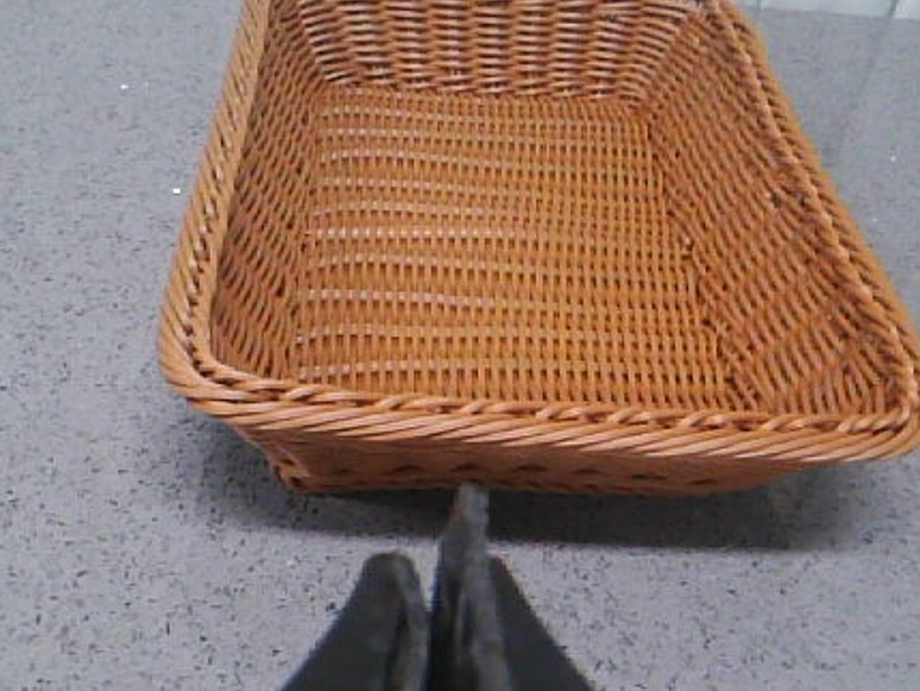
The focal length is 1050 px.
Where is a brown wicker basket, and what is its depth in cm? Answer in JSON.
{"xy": [517, 234], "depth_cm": 46.1}
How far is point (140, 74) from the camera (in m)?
0.562
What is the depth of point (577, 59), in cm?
55.2
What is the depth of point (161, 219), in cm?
46.7
